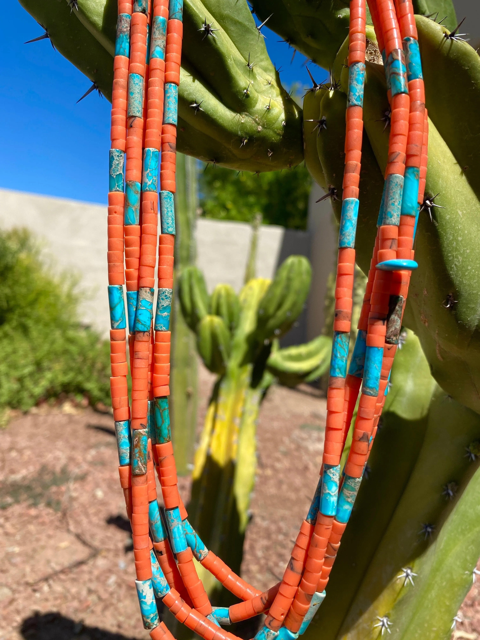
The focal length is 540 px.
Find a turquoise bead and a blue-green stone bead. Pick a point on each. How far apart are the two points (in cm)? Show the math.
Turquoise bead: pixel (393, 200), depth ≈ 13.5 cm
Blue-green stone bead: pixel (329, 489), depth ≈ 14.2 cm
Gap in the image plane ≈ 7.6 cm
Depth gap = 14.2 - 13.5 = 0.7 cm
Total distance = sqrt(gap in the image plane^2 + depth gap^2) = sqrt(7.6^2 + 0.7^2) = 7.6 cm
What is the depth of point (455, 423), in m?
0.188
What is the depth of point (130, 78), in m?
0.146
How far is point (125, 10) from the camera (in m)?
0.144
